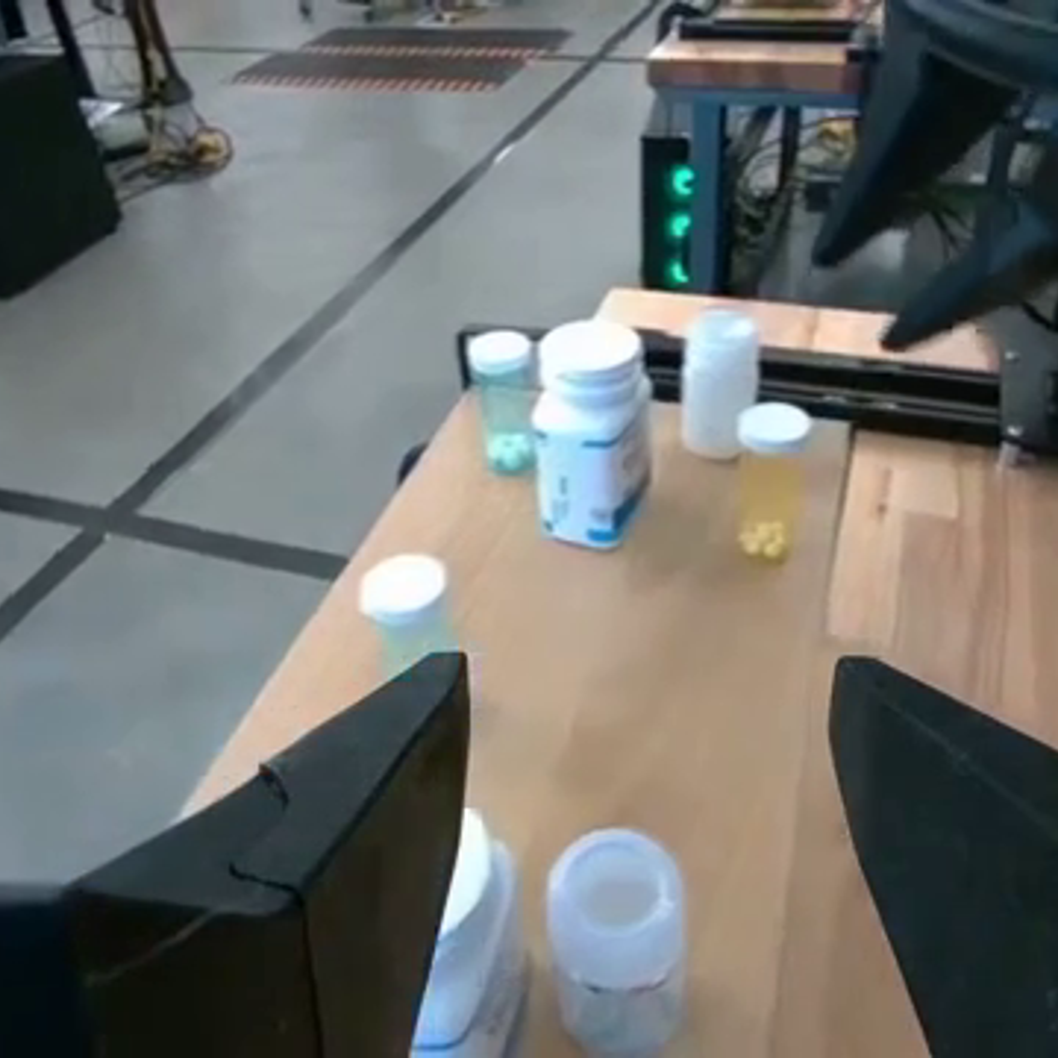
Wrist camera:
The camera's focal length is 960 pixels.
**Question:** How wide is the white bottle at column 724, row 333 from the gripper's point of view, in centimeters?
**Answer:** 3.3 centimeters

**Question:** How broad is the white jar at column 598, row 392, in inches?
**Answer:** 1.8 inches

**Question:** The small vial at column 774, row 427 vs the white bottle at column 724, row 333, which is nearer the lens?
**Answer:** the small vial

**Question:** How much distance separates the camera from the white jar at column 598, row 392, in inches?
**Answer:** 14.3 inches

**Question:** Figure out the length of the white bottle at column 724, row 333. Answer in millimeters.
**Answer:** 67 millimeters

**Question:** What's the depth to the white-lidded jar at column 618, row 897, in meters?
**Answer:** 0.224 meters

